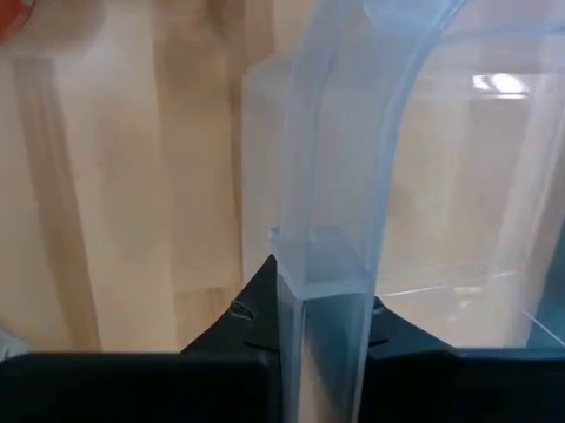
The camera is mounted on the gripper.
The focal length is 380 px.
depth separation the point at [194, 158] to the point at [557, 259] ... 91 millimeters
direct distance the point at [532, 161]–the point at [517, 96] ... 47 millimeters
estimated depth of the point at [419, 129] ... 227 millimeters
